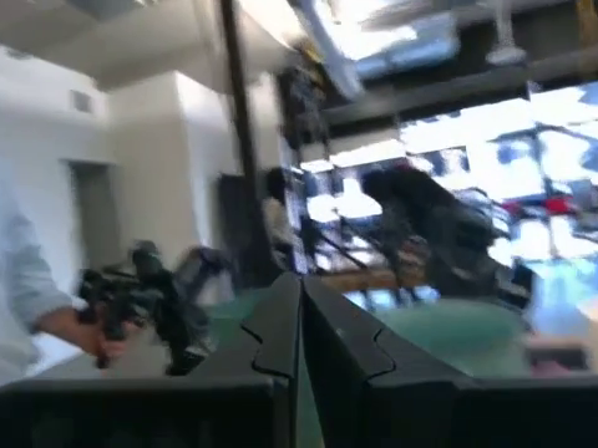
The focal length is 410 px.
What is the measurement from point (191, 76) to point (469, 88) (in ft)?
8.010

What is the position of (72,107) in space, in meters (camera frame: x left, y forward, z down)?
(1.786, 3.062, -0.921)

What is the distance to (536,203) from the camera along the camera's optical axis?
3.584 metres

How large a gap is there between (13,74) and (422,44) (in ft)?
10.750

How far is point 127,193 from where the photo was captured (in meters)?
3.330

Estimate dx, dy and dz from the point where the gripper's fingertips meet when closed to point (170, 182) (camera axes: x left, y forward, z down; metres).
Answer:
(1.057, 3.128, -0.359)

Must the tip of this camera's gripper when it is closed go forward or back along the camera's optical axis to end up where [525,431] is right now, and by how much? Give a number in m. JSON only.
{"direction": "back", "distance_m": 0.073}

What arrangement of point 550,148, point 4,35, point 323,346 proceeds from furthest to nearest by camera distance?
point 550,148 > point 4,35 > point 323,346

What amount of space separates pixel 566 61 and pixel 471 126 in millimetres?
867

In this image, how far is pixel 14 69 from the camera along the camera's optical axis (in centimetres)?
266.9

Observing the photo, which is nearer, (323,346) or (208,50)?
(323,346)

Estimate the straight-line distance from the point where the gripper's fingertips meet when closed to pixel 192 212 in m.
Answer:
3.179

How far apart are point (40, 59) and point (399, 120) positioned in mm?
3047

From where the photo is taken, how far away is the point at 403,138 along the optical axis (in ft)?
12.702

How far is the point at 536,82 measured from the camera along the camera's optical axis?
358.4 cm

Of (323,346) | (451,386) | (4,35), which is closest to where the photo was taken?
(451,386)

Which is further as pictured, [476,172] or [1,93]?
[476,172]

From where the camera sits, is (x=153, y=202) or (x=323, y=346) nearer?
(x=323, y=346)

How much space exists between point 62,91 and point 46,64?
0.215 m

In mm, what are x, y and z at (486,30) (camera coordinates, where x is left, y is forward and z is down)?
(-1641, 3662, -1704)

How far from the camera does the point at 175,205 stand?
3.219 metres

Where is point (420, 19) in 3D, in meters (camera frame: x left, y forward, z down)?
(-1.004, 3.432, -1.705)

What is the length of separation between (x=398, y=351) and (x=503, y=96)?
4150 millimetres

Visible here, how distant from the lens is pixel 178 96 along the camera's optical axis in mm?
3209

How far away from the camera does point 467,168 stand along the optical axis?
147.01 inches

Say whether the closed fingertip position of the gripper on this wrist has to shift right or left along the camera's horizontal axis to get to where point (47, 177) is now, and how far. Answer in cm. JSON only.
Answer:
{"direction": "left", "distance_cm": 180.8}

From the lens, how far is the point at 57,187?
2834 mm
